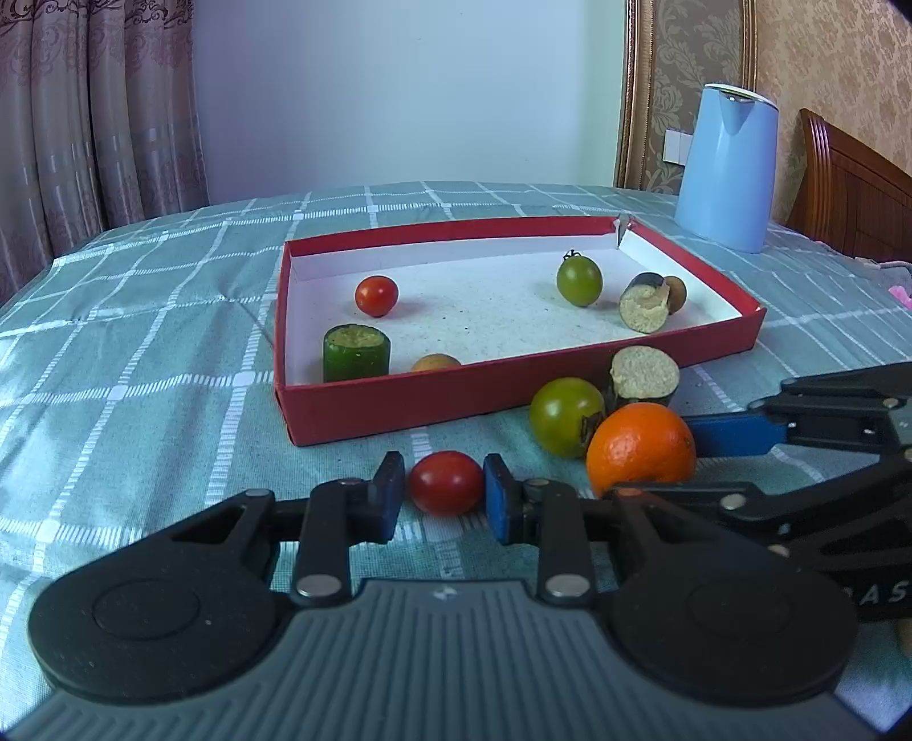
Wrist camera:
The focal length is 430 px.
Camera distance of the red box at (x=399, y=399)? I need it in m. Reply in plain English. The camera is separated from the red box at (x=399, y=399) by 0.175 meters.
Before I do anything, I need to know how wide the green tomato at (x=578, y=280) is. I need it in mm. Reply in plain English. The width of the green tomato at (x=578, y=280) is 34 millimeters.
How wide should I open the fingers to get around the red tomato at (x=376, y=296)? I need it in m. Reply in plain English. Side to side, the width of the red tomato at (x=376, y=296) is about 0.027 meters.
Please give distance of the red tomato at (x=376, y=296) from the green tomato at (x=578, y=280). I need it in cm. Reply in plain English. distance from the red tomato at (x=376, y=296) to the green tomato at (x=578, y=280) is roughly 13.6 centimeters
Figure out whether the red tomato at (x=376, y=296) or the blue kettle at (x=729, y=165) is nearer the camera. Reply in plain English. Between the blue kettle at (x=729, y=165) and the red tomato at (x=376, y=296), the one that comes first in depth is the red tomato.
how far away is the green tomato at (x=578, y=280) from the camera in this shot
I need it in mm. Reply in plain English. From the viewpoint of this photo, the green tomato at (x=578, y=280) is 277 millimeters away.
